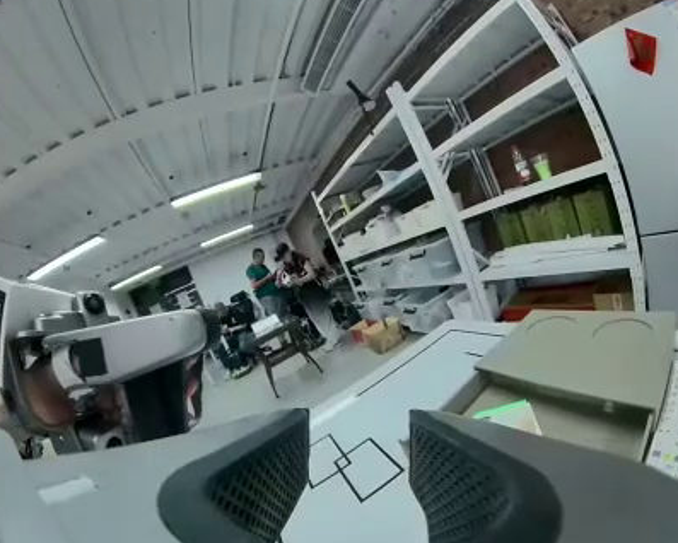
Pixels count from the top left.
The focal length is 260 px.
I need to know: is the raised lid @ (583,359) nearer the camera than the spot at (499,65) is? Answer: Yep
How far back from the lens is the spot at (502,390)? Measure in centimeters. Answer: It's about 30.5 centimeters away.
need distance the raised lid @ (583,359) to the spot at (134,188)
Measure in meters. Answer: Somewhere around 3.992 meters.
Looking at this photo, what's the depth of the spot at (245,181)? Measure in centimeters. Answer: Around 335.5 centimeters.
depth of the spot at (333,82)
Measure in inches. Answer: Somewhere near 83.5 inches.
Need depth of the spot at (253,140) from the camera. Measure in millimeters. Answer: Roughly 3147 millimeters.
